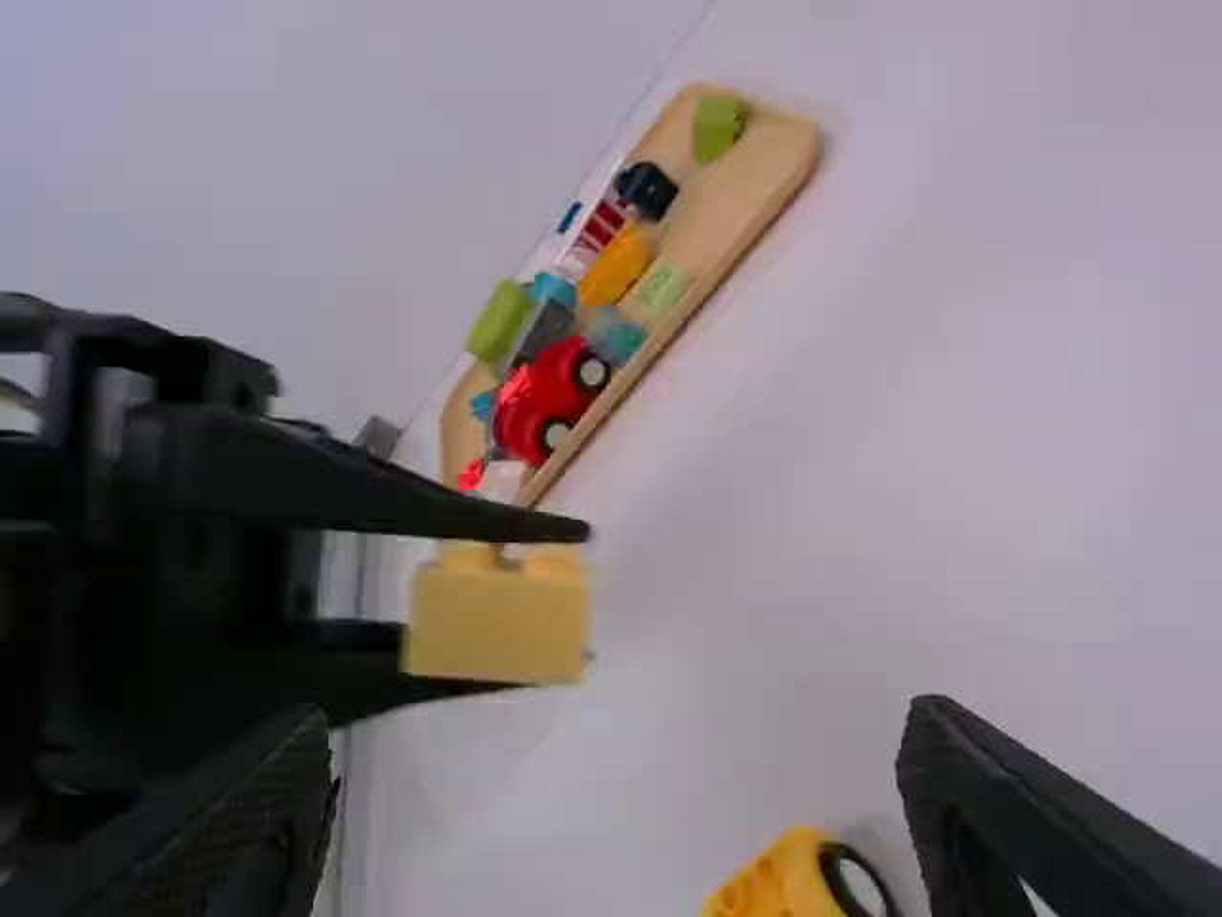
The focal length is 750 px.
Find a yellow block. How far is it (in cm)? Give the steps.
Position in the image: (493, 619)
Opposite edges: (410, 610), (586, 615)
Span in the image = √((586 − 410)² + (615 − 610)²) = 176 px
Physical span ≈ 3.2 cm
Distance = focal length × physical span / span in the image = 750 × 3.2 / 176 = 13.6 cm
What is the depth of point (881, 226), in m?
0.36
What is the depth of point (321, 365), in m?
0.82
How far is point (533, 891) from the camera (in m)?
0.34
